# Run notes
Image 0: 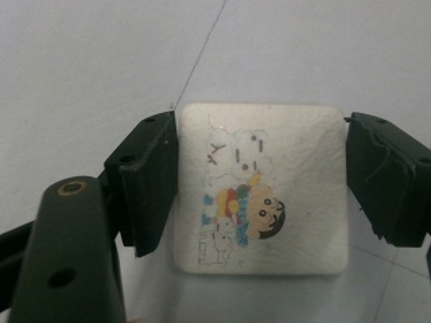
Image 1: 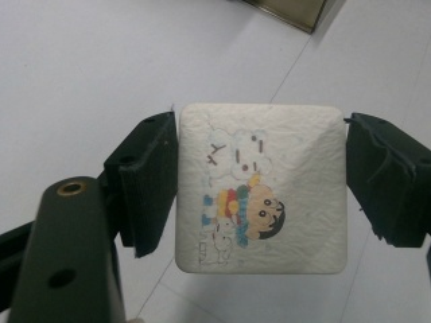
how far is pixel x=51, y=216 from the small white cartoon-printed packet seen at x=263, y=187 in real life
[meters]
0.054 metres

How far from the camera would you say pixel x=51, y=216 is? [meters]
0.065 metres

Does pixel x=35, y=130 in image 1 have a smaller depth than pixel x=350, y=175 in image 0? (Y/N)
N

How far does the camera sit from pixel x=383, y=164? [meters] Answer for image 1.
0.073 metres

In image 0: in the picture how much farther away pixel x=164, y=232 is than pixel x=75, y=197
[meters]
0.026 metres

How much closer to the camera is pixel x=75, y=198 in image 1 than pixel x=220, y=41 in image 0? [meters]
0.041 metres

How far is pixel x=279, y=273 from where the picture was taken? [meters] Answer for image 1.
0.087 metres

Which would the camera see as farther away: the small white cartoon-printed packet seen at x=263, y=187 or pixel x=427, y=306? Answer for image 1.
pixel x=427, y=306

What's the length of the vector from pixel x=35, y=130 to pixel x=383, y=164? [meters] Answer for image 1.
0.203 metres

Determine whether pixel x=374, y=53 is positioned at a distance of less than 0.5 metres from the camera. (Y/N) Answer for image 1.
Y

